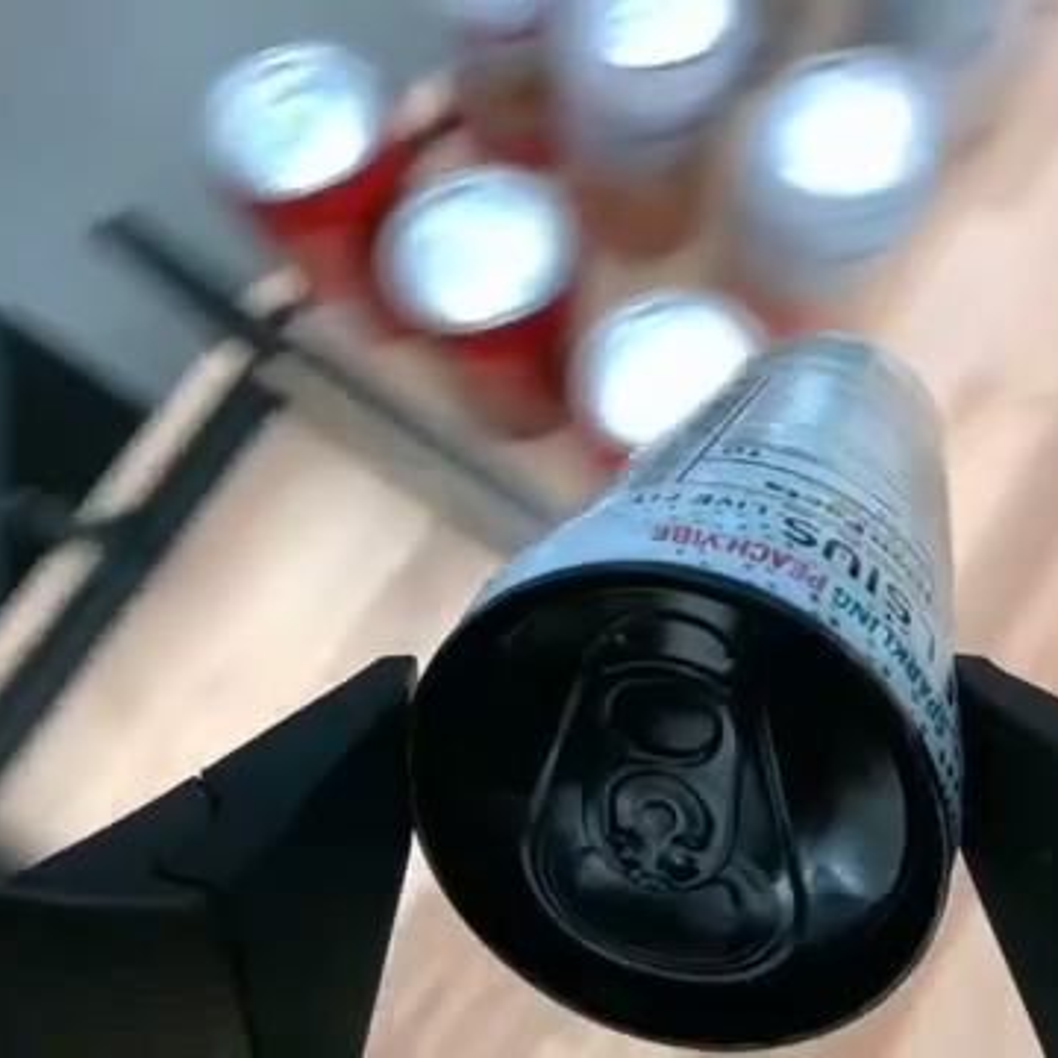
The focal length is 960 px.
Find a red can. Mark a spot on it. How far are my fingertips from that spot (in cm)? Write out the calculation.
Where the fingertips would meet: at (678, 704), depth ≈ 11.0 cm
Red can: at (310, 160), depth ≈ 31.9 cm
Ahead = object depth − fingertip depth = 31.9 − 11.0 = 20.9 cm
Right of the fingertips ≈ -10.4 cm
Down from the fingertips ≈ -14.6 cm
Total distance = √(ahead² + right² + down²) = √(20.9² + (-10.4)² + (-14.6)²) = 27.5 cm
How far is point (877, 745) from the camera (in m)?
0.09
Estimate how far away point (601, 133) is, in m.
0.35
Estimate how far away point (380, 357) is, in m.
0.42
